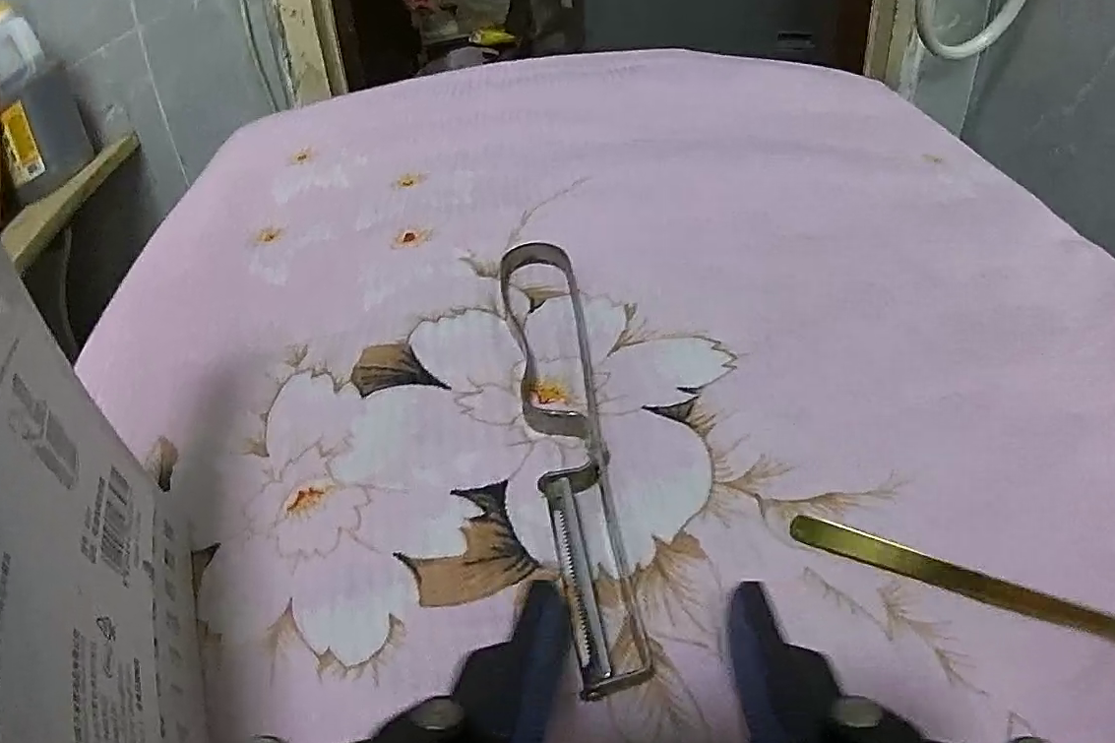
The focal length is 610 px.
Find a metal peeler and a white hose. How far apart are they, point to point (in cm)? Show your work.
Metal peeler: at (596, 647), depth ≈ 12.1 cm
White hose: at (996, 30), depth ≈ 50.0 cm
Gap across the image ≈ 68.3 cm
Depth gap = 50.0 - 12.1 = 37.9 cm
Total distance = √(gap across the image² + depth gap²) = √(68.3² + 37.9²) = 78.1 cm
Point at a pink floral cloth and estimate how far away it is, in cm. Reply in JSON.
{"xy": [837, 318], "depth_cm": 18.4}
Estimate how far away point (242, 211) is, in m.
0.22
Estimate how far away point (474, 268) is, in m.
0.20
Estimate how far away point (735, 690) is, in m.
0.11
